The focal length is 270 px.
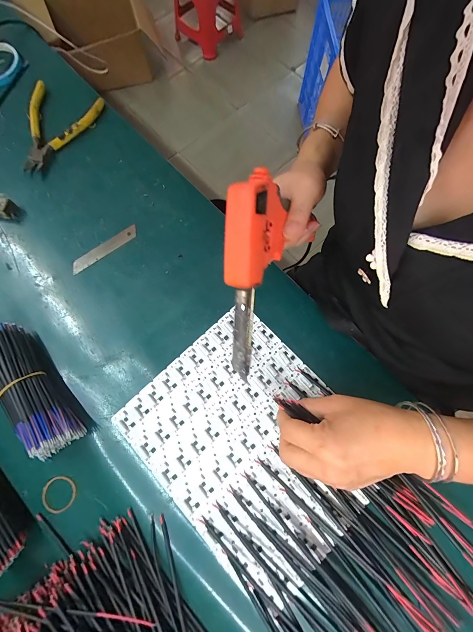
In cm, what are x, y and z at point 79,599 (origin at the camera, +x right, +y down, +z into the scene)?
(-13.9, 25.1, 24.3)

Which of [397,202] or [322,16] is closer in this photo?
[397,202]

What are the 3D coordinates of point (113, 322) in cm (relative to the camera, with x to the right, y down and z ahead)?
(-14.6, 0.8, 32.5)

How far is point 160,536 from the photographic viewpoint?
0.891ft

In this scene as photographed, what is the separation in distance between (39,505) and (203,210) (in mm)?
375

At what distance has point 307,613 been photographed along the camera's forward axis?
0.254 meters

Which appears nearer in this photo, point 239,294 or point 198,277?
point 239,294

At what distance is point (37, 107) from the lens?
371 millimetres

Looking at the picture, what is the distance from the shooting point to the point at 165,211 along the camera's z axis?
370mm

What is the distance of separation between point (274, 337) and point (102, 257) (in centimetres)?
23.9

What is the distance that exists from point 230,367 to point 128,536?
19.3 cm

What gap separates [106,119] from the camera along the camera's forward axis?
39.9 cm

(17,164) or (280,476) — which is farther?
(17,164)

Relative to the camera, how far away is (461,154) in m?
0.163

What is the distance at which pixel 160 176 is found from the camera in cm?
37.4

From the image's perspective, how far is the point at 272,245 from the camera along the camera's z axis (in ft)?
0.823

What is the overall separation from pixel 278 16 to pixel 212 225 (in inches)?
83.21

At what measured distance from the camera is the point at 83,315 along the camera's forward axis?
32.6cm

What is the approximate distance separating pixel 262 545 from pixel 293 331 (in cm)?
21.8

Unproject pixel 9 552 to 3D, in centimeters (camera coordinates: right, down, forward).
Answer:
(-20.2, 21.0, 24.4)

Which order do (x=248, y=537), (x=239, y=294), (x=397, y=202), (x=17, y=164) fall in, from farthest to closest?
1. (x=17, y=164)
2. (x=248, y=537)
3. (x=239, y=294)
4. (x=397, y=202)

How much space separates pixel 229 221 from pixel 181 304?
0.470 ft

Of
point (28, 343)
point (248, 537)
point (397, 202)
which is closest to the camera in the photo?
point (397, 202)
